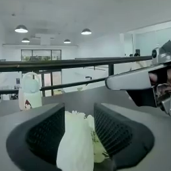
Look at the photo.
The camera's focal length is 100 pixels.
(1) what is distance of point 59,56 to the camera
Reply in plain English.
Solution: I'd say 6.33 m.
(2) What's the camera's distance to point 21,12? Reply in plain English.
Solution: The depth is 3.16 m.
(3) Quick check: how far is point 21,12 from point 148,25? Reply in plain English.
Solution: About 5.58 m.
